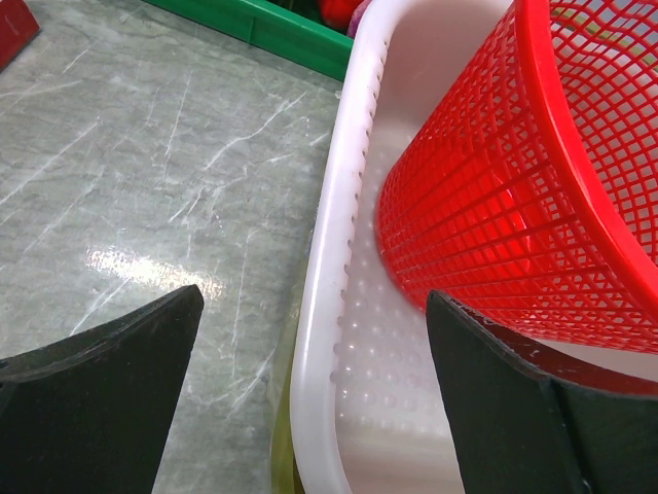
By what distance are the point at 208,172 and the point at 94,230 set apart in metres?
0.10

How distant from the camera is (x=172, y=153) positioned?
0.35m

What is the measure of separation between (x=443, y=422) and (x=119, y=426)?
300 millimetres

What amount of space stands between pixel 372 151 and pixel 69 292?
28.1 cm

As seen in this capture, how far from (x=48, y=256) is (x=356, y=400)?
261 mm

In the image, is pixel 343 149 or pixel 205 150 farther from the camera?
pixel 205 150

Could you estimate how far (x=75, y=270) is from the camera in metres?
0.30

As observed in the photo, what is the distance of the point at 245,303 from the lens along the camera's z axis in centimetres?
33.9

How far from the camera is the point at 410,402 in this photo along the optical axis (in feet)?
1.09

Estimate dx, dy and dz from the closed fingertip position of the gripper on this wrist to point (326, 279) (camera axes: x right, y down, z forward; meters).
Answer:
(0.005, -0.005, 0.027)

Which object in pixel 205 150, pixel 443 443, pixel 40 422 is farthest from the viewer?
pixel 205 150

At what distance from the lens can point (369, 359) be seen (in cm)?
33.0

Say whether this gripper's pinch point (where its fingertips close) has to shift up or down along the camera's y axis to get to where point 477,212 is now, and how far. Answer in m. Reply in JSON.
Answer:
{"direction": "up", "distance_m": 0.036}

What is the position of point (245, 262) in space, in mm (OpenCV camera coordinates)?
(-71, 11, 346)

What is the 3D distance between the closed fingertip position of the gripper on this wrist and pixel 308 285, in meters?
0.02

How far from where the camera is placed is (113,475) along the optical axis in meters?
0.09

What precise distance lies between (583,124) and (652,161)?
2.17 inches

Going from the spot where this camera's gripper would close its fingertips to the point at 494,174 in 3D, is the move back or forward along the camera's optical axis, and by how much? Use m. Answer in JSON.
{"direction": "forward", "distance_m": 0.030}

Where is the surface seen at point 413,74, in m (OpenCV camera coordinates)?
(0.068, -0.138, 0.316)

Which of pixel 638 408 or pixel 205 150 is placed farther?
pixel 205 150

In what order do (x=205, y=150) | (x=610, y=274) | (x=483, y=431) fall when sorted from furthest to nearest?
(x=205, y=150) → (x=610, y=274) → (x=483, y=431)

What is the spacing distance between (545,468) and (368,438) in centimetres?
26.8

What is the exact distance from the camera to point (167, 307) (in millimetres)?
121

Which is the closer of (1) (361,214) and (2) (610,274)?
(2) (610,274)

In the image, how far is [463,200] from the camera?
20.7 cm

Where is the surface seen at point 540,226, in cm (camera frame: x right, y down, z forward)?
(8.3, -0.9, 15.7)

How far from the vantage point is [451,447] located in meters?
0.33
